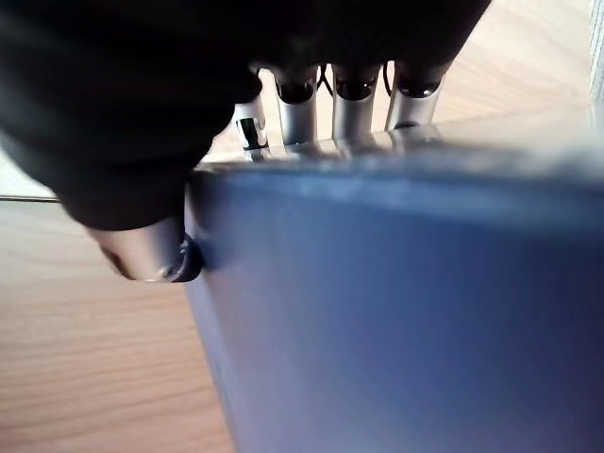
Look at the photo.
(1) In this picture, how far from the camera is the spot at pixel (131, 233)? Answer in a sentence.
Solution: The camera sees the spot at pixel (131, 233) at a depth of 0.079 m.
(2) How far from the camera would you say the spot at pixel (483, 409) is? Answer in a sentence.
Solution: The spot at pixel (483, 409) sits 0.039 m from the camera.
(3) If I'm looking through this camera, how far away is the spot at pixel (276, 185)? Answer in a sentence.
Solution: Along the camera's viewing axis, the spot at pixel (276, 185) is 0.061 m out.
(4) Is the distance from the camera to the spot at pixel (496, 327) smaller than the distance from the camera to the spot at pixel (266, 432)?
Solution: yes
